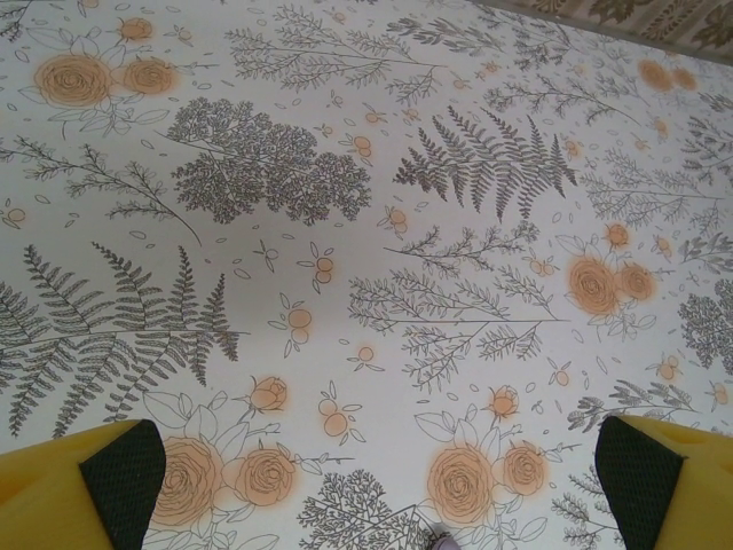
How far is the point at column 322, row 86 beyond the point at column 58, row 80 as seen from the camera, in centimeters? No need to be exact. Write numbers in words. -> Five centimetres
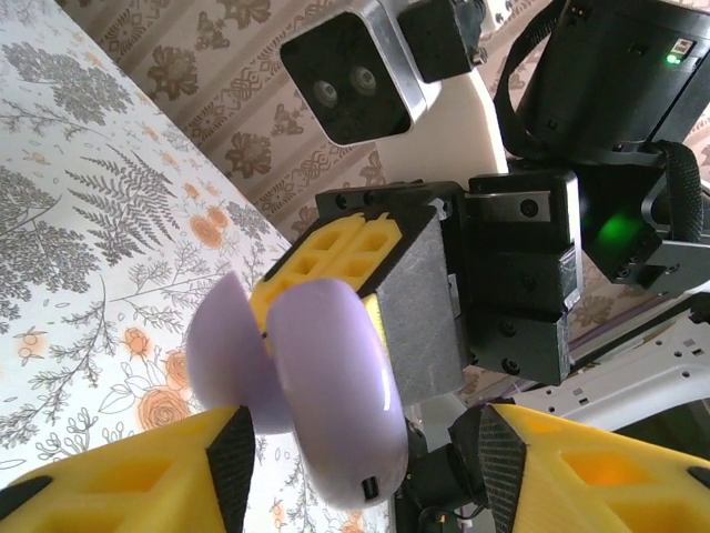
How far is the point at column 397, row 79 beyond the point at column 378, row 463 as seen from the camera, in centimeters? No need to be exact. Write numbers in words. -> Four centimetres
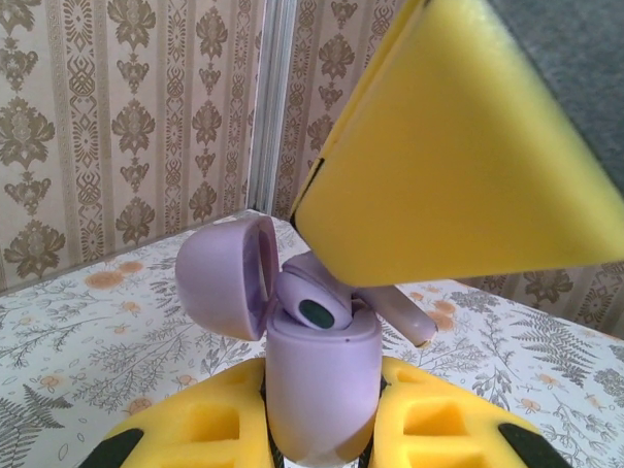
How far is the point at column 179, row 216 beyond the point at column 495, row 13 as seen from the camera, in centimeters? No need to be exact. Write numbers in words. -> Sixty-four centimetres
